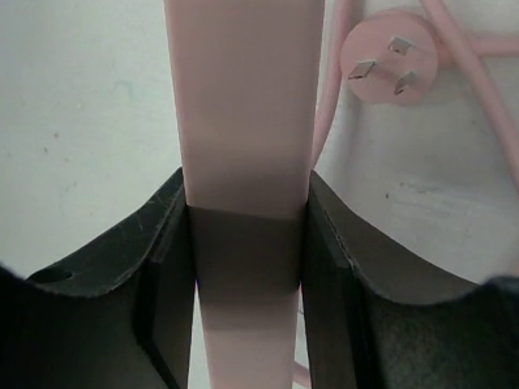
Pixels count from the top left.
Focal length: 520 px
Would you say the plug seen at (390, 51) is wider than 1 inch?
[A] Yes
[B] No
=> A
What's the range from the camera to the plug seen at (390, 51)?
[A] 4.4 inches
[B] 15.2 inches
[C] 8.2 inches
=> C
